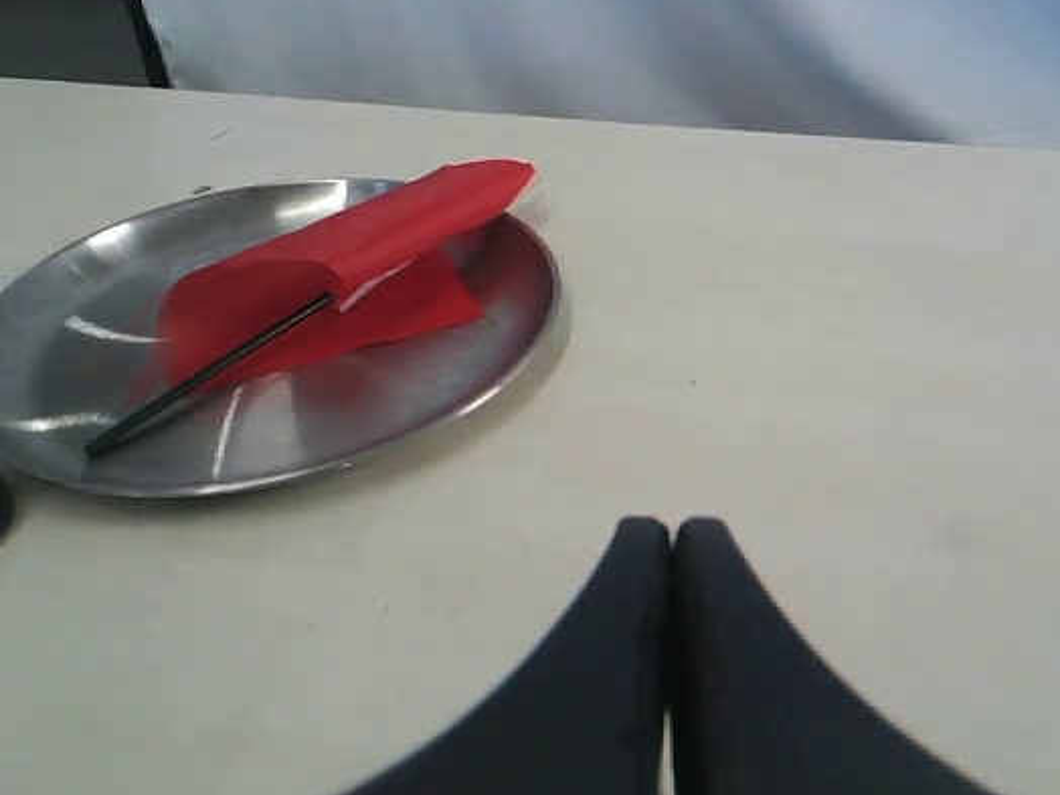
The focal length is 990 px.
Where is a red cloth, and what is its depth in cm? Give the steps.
Location: (375, 257)
Endpoints: (326, 218), (379, 343)
Size in the image = √((379 - 326)² + (343 - 218)²) = 136 px
Real size ≈ 6.8 cm
Distance = focal length · real size / size in the image = 990 · 6.8 / 136 = 49.5 cm
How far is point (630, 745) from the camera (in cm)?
6.9
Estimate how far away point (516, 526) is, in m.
0.377
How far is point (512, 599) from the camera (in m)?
0.348
